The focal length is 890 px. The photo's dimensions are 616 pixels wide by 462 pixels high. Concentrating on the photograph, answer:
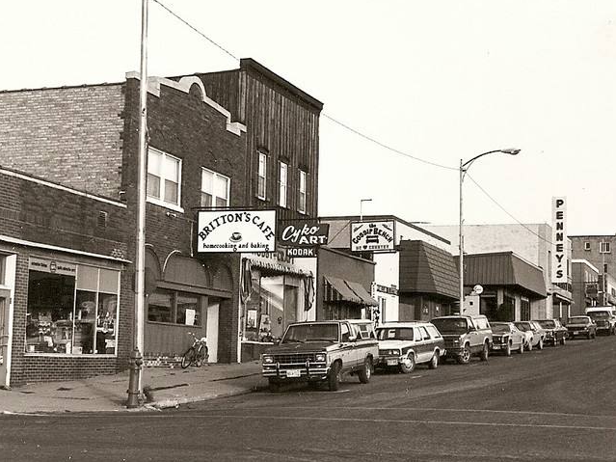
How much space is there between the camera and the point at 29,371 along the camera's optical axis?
21296 millimetres

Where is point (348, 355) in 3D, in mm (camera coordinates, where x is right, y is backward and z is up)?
(990, -21747, -3040)

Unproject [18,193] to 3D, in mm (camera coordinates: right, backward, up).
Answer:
(-6812, -20929, 886)

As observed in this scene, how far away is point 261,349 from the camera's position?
31516mm

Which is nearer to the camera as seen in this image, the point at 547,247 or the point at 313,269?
the point at 313,269

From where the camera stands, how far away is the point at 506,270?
201 feet

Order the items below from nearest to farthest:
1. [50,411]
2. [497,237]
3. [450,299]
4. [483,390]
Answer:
[50,411], [483,390], [450,299], [497,237]

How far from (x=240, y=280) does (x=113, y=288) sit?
6.80 meters

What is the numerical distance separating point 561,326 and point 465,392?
102 feet

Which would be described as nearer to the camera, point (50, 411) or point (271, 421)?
point (271, 421)

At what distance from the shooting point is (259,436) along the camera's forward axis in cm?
1230

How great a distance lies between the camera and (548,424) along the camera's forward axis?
45.7 feet

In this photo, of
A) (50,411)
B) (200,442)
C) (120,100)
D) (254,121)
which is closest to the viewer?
(200,442)

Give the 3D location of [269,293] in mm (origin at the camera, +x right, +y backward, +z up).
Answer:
(-1417, -32677, -2302)

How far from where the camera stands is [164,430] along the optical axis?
13150mm

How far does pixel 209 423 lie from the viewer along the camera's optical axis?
13.9m

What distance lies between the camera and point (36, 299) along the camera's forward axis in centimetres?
2178

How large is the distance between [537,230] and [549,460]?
6724 cm

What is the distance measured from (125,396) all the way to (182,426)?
21.0 feet

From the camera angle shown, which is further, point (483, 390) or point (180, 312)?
point (180, 312)

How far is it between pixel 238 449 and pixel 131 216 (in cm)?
1483

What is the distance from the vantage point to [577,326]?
185 ft

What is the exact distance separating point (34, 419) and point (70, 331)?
7.78 metres
